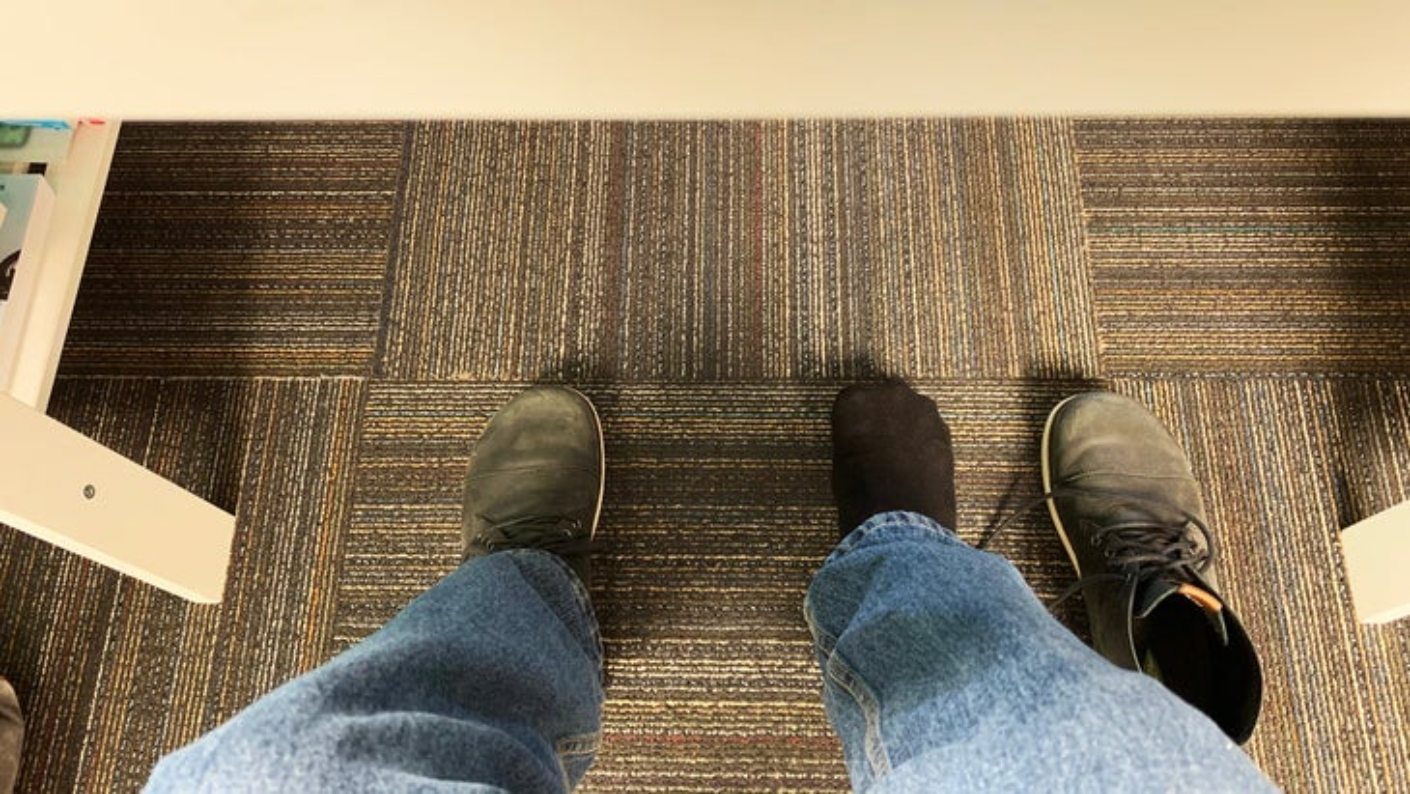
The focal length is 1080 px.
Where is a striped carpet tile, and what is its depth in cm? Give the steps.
Position in the image: (738, 254)
Edge pixels: (396, 254), (1080, 248)
Size in the image = sqrt((1080 - 396)**2 + (254 - 248)**2) = 684 px
Actual size ~ 54.3 cm
Depth = focal length * actual size / size in the image = 1080 * 54.3 / 684 = 85.7 cm
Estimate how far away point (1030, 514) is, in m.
0.807
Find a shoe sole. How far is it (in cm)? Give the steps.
Position in the image: (1049, 483)
Edge pixels: (1053, 408), (1078, 578)
Size in the image = sqrt((1078 - 1053)**2 + (578 - 408)**2) = 172 px
Actual size ~ 12.7 cm
Depth = focal length * actual size / size in the image = 1080 * 12.7 / 172 = 79.7 cm
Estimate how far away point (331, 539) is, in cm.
81.2
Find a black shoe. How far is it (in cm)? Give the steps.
Position in the image: (1148, 555)
Edge pixels: (1074, 397), (1237, 740)
Size in the image = sqrt((1237 - 1074)**2 + (740 - 397)**2) = 380 px
Actual size ~ 26.8 cm
Depth = focal length * actual size / size in the image = 1080 * 26.8 / 380 = 76.2 cm
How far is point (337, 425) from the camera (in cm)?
83.3
